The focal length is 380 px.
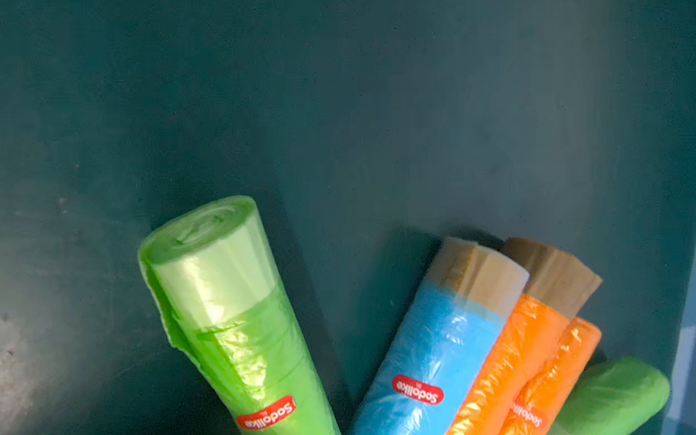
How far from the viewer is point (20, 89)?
107 mm

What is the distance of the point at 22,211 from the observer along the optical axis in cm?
11.1

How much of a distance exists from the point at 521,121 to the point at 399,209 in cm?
9.5

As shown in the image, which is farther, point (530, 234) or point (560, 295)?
point (530, 234)

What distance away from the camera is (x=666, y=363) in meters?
0.461

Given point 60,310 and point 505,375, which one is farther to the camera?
point 505,375

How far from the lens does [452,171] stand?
22.5cm

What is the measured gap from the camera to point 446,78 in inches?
8.23

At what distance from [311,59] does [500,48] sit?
114mm

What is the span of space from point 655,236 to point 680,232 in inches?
1.52

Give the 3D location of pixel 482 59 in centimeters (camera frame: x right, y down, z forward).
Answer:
(6.7, -7.5, 22.0)

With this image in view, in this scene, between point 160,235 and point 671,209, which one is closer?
point 160,235

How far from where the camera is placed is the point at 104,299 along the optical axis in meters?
0.130

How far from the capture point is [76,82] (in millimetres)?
116

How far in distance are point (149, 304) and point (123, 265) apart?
19 mm

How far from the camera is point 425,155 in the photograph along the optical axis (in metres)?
0.211

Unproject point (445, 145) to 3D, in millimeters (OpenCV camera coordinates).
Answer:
(49, -34, 218)
